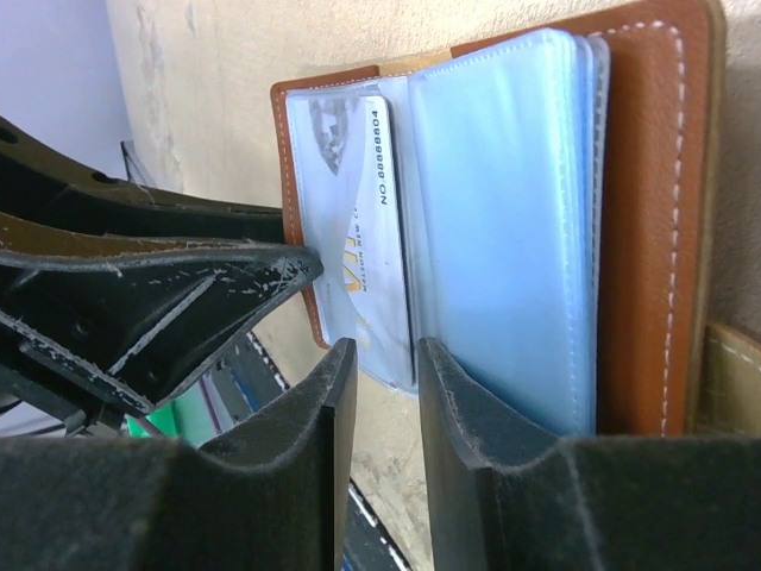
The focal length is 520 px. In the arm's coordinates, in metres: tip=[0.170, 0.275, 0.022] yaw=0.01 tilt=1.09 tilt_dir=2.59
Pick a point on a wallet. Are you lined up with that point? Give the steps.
Wallet: pixel (647, 217)
Going straight down, the gripper lands at: (390, 345)
Offset right in the picture ≈ 0.070 m
Offset up in the picture ≈ 0.053 m
Picture right, in the arm's axes = (cos(yaw), sin(yaw)) = (cos(0.01), sin(0.01)) = (1.000, 0.010)
Picture up, in the arm's axes = (-sin(yaw), cos(yaw)) = (-0.010, 1.000)
Move = offset right × picture right + offset up × picture up = 0.070 × (1.000, 0.010) + 0.053 × (-0.010, 1.000) = (0.069, 0.054) m
Target = tip + move = (0.170, 0.275) + (0.069, 0.054) = (0.239, 0.329) m
Length of the move = √(0.069² + 0.054²) = 0.088 m
Lined up (within 0.02 m)? 0.088 ≥ 0.02, so no
